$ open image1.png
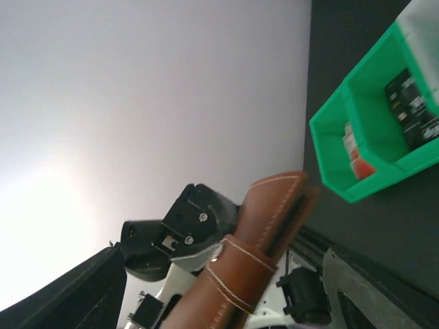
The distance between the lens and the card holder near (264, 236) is 12.2 cm.
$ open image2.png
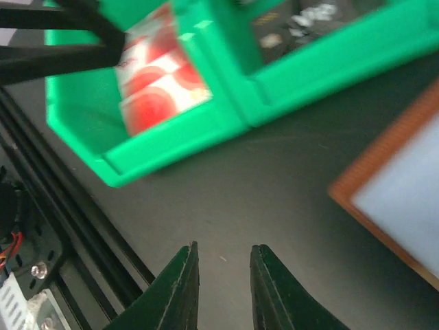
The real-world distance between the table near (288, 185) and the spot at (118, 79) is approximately 18.2 cm.
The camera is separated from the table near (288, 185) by 18.0 cm.
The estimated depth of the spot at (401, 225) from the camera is 14.0 cm.
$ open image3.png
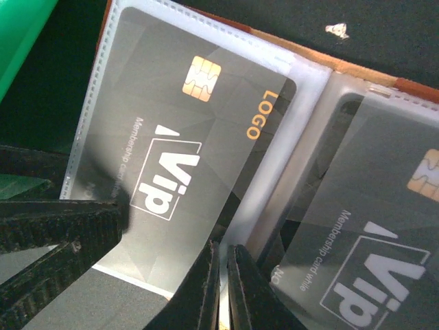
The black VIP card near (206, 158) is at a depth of 8.4 cm.
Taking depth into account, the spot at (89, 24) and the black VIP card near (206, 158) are 8.2 cm apart.
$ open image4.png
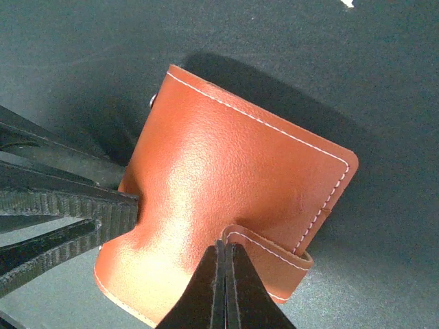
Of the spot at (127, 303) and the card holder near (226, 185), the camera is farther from the spot at (127, 303).
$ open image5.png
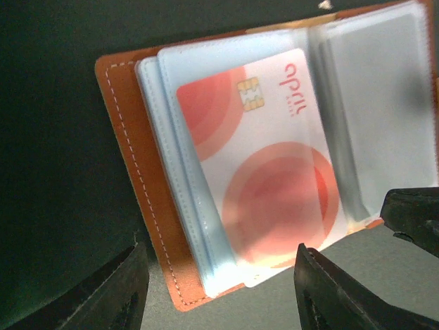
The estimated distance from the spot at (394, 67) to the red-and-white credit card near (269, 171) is 7.9 cm.
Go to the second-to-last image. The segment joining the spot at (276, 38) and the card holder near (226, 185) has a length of 5.9 cm.
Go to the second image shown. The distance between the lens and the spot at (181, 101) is 21.7 cm.
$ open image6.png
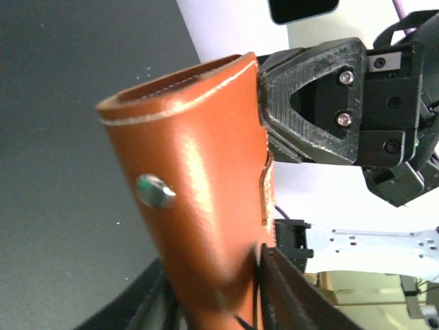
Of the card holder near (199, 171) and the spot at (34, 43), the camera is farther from the spot at (34, 43).
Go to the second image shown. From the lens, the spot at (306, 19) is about 19.4 cm away.
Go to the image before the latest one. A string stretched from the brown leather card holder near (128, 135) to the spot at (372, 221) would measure 12.7 cm.
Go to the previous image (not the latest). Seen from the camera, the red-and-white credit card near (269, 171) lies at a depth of 10.9 cm.
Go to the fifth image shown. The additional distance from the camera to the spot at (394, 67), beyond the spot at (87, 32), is 3.1 cm.
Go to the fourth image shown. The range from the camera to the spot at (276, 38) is 10.1 cm.
